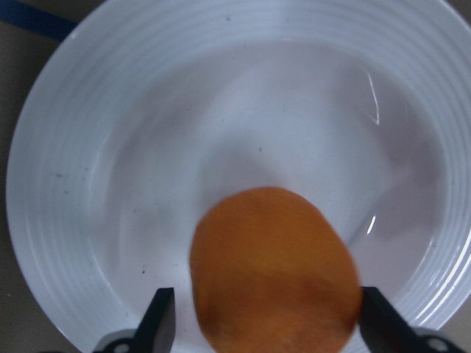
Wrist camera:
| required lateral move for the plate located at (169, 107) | Left |
